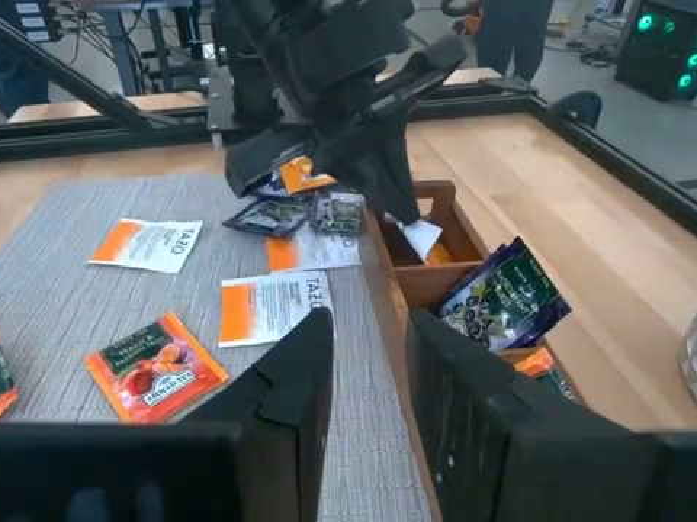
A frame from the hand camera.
Please give distance of the point at (381, 450) from the point at (633, 135). Answer in m.
2.88 meters
How far is the point at (83, 412) from where the picture was taken? Answer in m.
0.28 meters
Tell me the distance from the camera to the point at (381, 450). Answer in m.
0.26 meters
